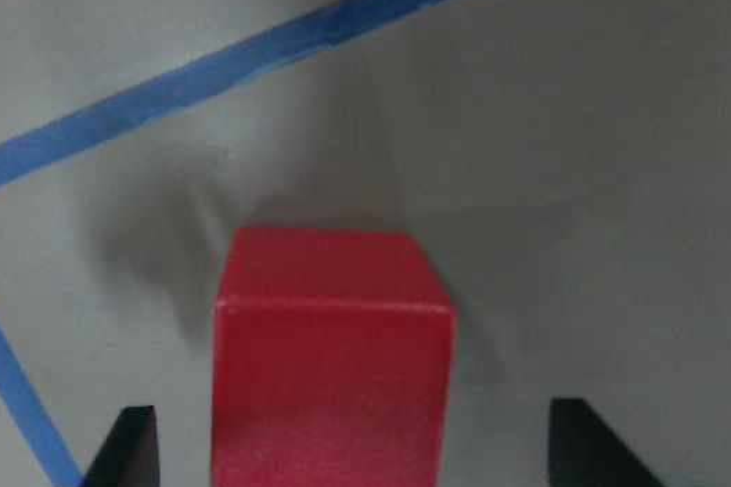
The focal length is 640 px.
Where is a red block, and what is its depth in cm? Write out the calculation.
Pixel: (337, 318)
Edges: (215, 364), (449, 370)
Apparent size = sqrt((449 - 215)**2 + (370 - 364)**2) = 234 px
Actual size ~ 4.8 cm
Depth = focal length * actual size / apparent size = 640 * 4.8 / 234 = 13.1 cm
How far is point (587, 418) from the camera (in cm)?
13.3
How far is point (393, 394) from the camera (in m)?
0.132
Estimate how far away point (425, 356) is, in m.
0.130
